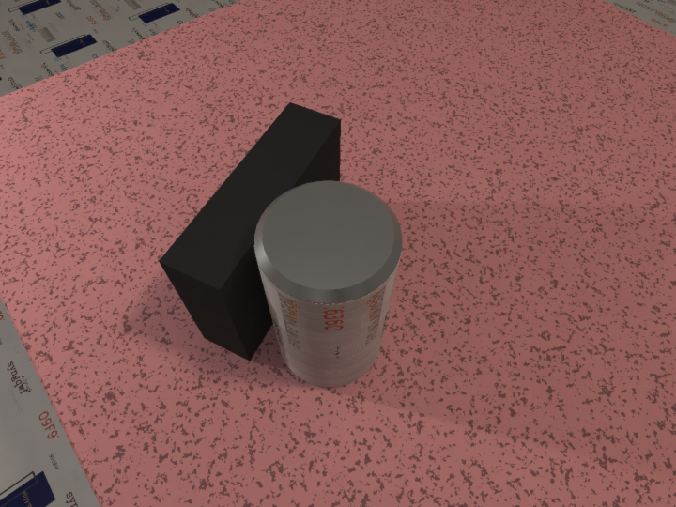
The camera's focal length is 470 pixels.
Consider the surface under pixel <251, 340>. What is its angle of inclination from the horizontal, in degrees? about 90°
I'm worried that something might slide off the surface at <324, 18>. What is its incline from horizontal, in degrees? about 0°
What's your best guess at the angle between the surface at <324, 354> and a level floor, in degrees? about 90°
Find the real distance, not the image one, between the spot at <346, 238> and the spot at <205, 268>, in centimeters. about 7.2 centimetres
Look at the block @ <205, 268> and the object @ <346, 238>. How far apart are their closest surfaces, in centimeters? about 0.6 centimetres
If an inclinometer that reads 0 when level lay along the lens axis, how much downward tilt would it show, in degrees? about 57°
